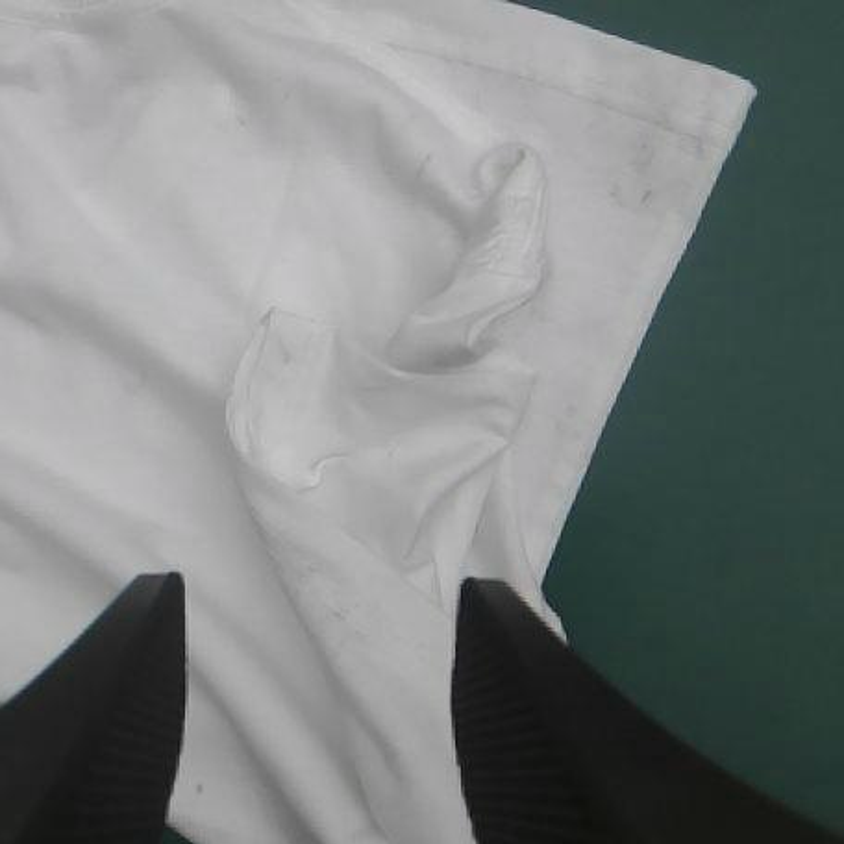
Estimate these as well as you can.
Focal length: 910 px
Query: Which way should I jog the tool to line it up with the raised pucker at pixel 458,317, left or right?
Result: right
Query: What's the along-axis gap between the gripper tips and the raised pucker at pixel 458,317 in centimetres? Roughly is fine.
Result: 17
